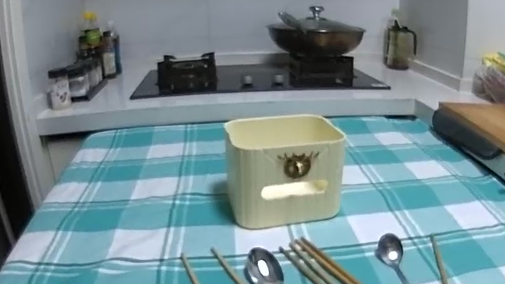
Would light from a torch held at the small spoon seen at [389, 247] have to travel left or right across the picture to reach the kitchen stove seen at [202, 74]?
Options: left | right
left
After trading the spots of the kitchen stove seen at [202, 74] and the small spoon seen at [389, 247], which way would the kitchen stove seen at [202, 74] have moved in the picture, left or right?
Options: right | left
right
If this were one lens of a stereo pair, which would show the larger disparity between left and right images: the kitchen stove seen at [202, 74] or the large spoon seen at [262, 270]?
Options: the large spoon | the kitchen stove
the large spoon
